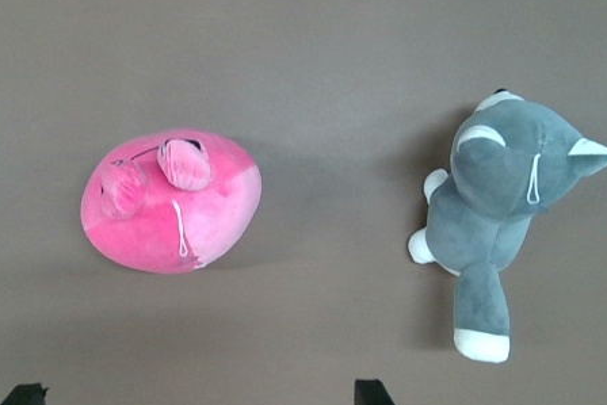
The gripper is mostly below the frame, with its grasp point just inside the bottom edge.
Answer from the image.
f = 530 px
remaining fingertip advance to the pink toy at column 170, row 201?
The fingertips would draw even with the pink toy at column 170, row 201 after a forward move of 0.311 meters.

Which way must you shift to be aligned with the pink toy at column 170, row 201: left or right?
Relative to the gripper, the pink toy at column 170, row 201 is on the left.

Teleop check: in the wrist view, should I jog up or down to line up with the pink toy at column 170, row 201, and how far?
Measured in the wrist cam image, the pink toy at column 170, row 201's vertical distance from the end effector's aim line is 0.023 meters up.

